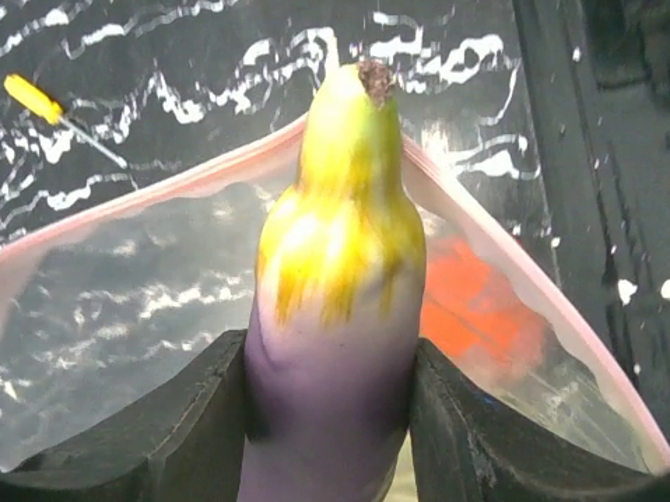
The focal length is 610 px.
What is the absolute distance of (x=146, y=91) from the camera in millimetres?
523

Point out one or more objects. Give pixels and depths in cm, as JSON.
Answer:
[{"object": "orange fruit", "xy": [476, 309], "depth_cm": 37.0}, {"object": "small orange stick", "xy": [35, 99], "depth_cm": 56.1}, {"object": "pink zipper", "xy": [175, 190], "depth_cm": 49.2}]

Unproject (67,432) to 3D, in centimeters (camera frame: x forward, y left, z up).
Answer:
(52.2, 23.4, -15.9)

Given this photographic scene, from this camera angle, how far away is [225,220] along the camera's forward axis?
477 millimetres

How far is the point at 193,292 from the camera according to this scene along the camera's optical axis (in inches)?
18.99

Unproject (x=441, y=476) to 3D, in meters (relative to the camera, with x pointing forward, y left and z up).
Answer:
(0.100, -0.018, -0.038)

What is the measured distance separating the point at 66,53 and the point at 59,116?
6.1 centimetres

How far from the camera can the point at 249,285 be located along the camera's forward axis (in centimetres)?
46.3

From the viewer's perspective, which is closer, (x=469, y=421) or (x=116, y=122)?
(x=469, y=421)

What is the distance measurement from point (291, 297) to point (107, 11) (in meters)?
0.529

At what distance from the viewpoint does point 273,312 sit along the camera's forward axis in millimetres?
119

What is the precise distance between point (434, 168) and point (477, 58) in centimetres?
8.1

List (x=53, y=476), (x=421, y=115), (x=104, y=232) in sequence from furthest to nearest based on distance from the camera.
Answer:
(x=104, y=232) → (x=421, y=115) → (x=53, y=476)

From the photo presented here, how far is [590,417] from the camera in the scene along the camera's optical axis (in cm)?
34.6

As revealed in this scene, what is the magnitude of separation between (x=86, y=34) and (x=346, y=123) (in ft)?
1.769

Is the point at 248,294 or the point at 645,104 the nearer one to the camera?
the point at 645,104

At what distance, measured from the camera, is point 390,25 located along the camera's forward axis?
1.438 ft

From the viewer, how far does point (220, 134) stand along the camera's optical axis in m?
0.488
